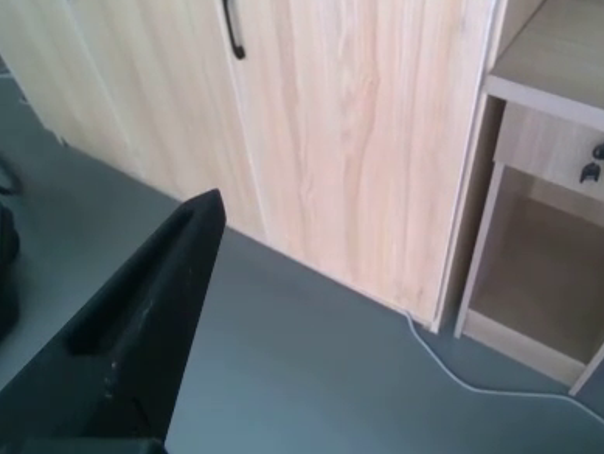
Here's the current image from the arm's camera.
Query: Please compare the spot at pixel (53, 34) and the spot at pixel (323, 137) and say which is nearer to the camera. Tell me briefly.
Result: the spot at pixel (323, 137)
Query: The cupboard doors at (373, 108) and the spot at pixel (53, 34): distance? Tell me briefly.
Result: roughly 28.9 inches
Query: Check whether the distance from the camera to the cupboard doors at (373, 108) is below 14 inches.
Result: no
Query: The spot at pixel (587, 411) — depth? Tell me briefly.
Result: Roughly 35.9 inches from the viewpoint.
